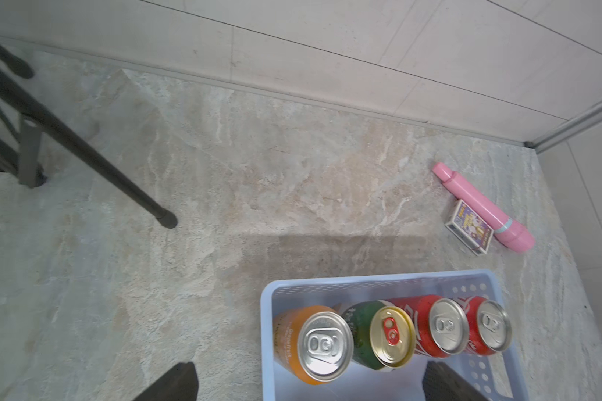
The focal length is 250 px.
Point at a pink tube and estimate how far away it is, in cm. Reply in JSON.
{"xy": [511, 232], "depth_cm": 45.8}
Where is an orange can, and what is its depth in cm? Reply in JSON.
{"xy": [313, 340], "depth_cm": 21.3}
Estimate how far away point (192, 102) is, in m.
0.358
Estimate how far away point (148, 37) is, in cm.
33.9
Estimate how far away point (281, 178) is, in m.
0.372
